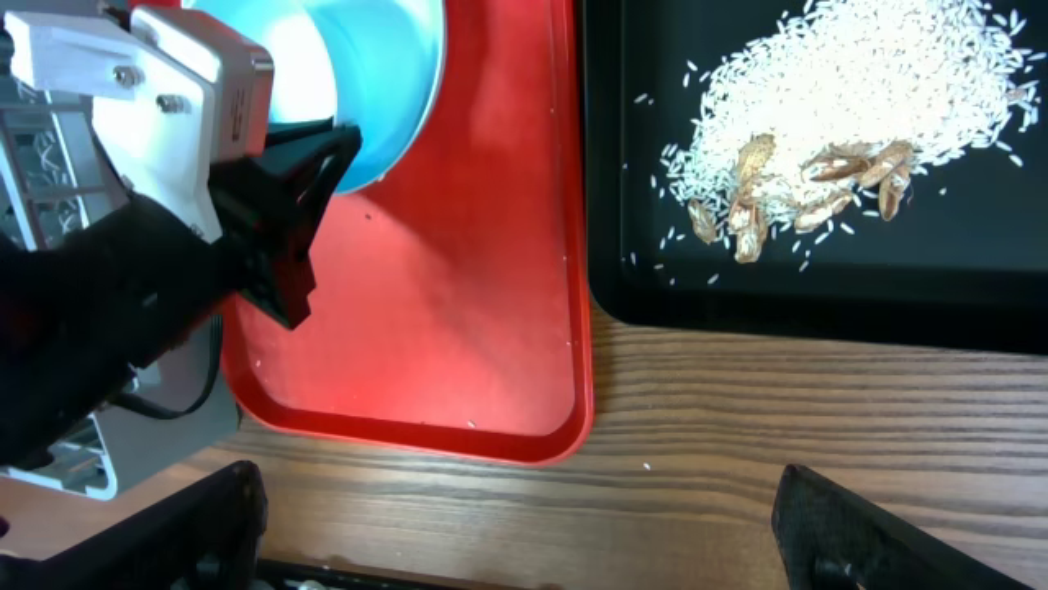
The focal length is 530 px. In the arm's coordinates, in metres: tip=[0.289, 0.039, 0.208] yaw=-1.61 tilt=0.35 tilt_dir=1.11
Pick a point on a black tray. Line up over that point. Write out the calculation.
Black tray: pixel (934, 279)
Where the gripper would land: (647, 252)
Gap right in the picture ≈ 0.134 m
Gap up in the picture ≈ -0.003 m
Picture right, in the arm's axes = (cos(yaw), sin(yaw)) = (cos(-1.61), sin(-1.61)) = (-0.039, -0.999)
Picture up, in the arm's axes = (-sin(yaw), cos(yaw)) = (0.999, -0.039)
Move = gap right * picture right + gap up * picture up = 0.134 * (-0.039, -0.999) + (-0.003) * (0.999, -0.039) = (-0.008, -0.134) m
New position = tip + move = (0.289, 0.039) + (-0.008, -0.134) = (0.281, -0.095) m
Distance to move = sqrt((-0.008)^2 + (-0.134)^2) = 0.134 m
Already lined up (within 0.02 m)? 0.134 >= 0.02, so no
